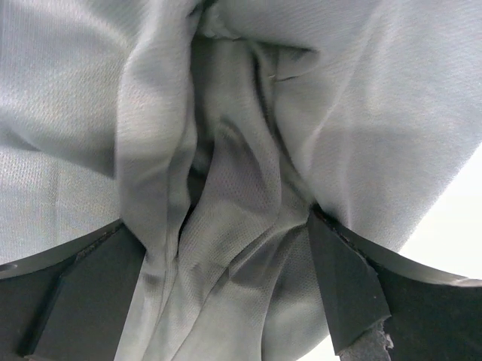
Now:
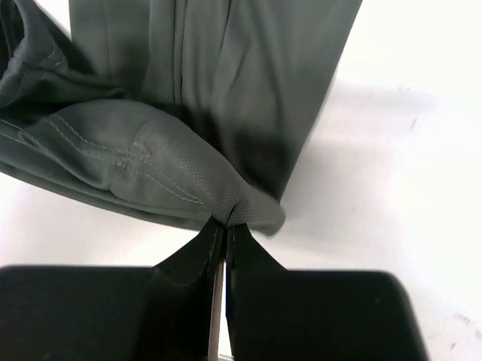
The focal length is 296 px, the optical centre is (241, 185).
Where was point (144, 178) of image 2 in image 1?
moved
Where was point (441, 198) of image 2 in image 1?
out of view
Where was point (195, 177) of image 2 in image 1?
moved
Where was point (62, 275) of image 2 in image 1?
on the gripper
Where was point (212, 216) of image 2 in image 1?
on the gripper
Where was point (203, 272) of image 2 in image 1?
on the gripper
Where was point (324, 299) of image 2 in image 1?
on the gripper
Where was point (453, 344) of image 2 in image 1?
out of view
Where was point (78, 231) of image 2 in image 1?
out of view
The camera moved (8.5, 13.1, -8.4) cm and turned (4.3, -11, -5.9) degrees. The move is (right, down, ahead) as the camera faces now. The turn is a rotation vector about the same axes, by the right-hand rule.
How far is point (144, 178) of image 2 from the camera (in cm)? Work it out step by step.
Match in image 1: it moved, so can't triangulate
Estimated depth ~ 15.0 cm
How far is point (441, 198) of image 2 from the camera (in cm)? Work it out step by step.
Match in image 1: out of view, so can't triangulate
Estimated depth ~ 22.4 cm
